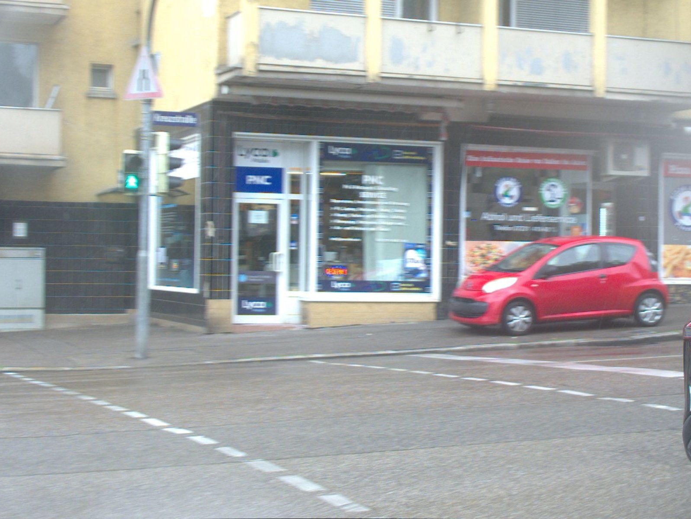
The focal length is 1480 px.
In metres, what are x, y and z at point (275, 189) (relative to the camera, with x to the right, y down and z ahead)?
(-1.18, -1.18, 25.01)

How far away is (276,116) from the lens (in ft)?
80.0

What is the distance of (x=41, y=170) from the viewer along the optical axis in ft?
95.2

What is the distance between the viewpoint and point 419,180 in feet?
84.0

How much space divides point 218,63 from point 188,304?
14.5ft

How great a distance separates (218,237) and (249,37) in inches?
130

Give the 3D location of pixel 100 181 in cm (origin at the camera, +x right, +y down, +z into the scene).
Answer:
(-489, -156, 2945)

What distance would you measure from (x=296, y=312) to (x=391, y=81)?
170 inches

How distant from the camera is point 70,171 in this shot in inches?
1151

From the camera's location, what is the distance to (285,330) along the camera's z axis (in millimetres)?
24617

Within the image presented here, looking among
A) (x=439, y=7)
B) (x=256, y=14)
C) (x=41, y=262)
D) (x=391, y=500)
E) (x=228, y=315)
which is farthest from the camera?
(x=41, y=262)

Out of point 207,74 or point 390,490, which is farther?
point 207,74

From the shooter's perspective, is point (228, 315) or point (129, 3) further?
point (129, 3)

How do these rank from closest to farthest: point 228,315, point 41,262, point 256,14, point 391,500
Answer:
point 391,500
point 256,14
point 228,315
point 41,262

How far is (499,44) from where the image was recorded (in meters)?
24.2

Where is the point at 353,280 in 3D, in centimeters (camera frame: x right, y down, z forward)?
(13, 35, 2509)

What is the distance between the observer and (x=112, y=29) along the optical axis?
29.5 m

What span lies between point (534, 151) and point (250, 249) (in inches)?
214

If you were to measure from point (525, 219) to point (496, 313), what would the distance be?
385 cm

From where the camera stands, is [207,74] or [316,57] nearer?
[316,57]

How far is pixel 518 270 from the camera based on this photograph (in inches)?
910

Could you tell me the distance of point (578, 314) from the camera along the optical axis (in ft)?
75.6

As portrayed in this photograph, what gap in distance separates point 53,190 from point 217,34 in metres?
6.26
